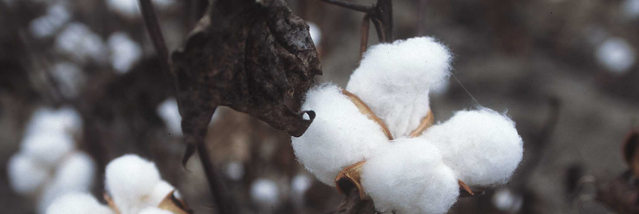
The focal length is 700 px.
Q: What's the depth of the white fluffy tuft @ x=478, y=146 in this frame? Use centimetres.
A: 27.2 centimetres
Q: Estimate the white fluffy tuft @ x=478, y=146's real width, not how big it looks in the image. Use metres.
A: 0.030 metres
